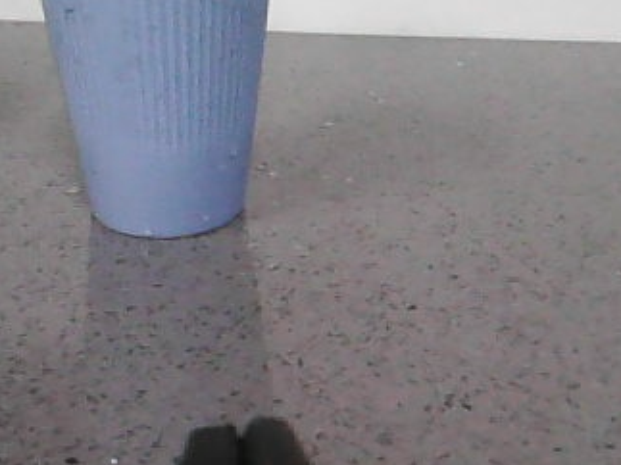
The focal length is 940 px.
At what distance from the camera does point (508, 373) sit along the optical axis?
0.843ft

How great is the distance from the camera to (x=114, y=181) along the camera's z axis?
0.311m

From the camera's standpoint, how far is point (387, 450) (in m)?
0.227

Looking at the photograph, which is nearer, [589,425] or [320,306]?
[589,425]

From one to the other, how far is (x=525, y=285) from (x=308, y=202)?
8.8cm

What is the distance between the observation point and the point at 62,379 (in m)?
0.248

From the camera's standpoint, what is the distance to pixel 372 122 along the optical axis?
427 millimetres

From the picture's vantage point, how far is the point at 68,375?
0.250 meters

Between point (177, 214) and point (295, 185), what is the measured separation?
2.48 inches

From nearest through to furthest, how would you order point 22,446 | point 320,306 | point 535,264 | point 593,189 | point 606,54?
point 22,446
point 320,306
point 535,264
point 593,189
point 606,54

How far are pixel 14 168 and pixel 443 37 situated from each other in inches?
10.71

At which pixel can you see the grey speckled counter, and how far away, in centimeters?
[550,279], 30.3 centimeters

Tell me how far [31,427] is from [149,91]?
0.111 m

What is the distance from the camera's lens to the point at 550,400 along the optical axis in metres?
0.247

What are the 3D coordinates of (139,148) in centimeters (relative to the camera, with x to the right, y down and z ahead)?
(-5.5, -2.7, 30.0)

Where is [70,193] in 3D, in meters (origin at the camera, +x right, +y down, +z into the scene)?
(-0.092, -0.015, 0.354)

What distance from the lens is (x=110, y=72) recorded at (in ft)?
0.938

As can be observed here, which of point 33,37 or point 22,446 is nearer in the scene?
point 22,446
